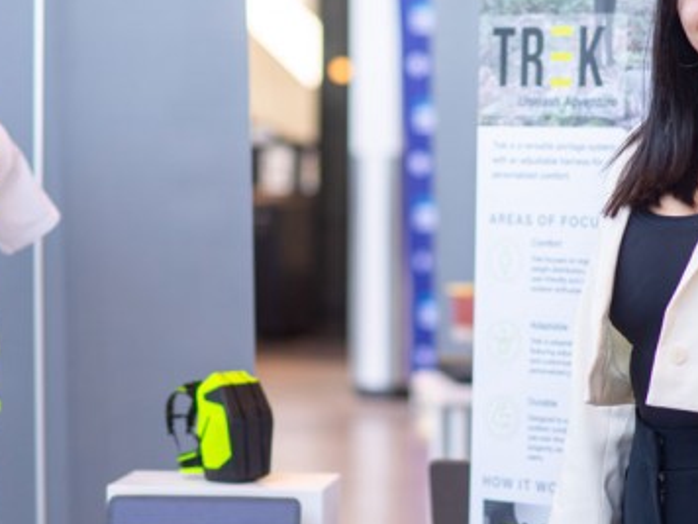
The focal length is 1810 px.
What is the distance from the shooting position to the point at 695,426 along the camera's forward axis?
1.97m

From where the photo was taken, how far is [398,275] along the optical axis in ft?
33.0

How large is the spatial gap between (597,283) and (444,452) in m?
3.91

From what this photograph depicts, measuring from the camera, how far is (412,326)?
951 centimetres

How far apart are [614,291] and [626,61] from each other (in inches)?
36.0

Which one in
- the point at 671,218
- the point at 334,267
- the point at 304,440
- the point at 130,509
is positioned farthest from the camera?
the point at 334,267

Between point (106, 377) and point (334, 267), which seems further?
point (334, 267)

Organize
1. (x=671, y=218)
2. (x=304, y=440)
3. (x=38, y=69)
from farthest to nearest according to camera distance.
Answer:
(x=304, y=440) > (x=38, y=69) > (x=671, y=218)

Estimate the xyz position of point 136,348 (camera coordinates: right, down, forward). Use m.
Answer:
(-0.42, 0.17, 3.60)

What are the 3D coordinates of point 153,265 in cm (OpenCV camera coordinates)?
(-39, 1, 359)

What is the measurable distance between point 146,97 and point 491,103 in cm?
86

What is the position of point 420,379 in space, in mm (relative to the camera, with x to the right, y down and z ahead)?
(245, 403, 6194)

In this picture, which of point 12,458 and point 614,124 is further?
point 12,458

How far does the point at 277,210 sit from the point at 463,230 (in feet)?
14.8

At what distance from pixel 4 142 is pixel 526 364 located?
99 cm

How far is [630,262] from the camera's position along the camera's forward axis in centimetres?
205

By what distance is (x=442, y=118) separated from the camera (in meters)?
8.31

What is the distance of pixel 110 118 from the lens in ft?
11.7

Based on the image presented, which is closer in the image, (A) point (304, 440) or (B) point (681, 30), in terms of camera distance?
(B) point (681, 30)

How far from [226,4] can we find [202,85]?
6.4 inches

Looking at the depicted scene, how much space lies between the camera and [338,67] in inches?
498

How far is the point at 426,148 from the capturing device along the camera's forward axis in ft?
29.2

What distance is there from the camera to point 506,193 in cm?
298
